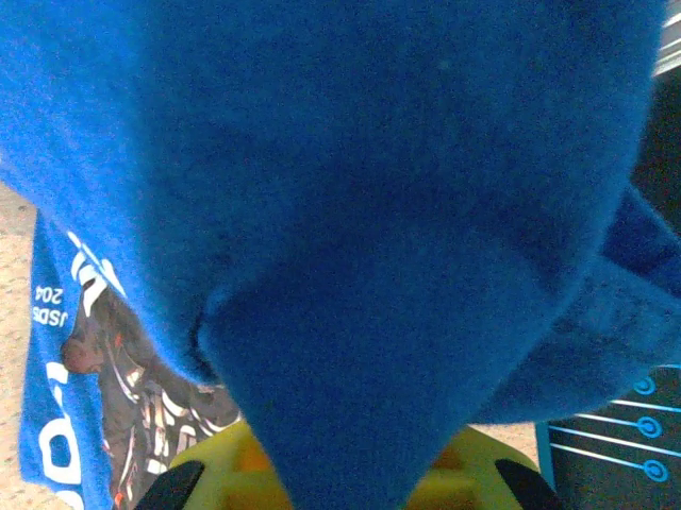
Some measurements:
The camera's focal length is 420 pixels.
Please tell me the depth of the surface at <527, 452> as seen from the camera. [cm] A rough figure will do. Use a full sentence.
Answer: The depth of the surface at <527, 452> is 41 centimeters.
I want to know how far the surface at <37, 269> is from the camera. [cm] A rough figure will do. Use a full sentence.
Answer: The surface at <37, 269> has a depth from the camera of 21 centimeters.
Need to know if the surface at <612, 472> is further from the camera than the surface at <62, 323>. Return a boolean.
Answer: true
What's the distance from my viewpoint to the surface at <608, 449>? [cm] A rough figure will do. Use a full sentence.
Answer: The photo places the surface at <608, 449> at a depth of 39 centimeters.
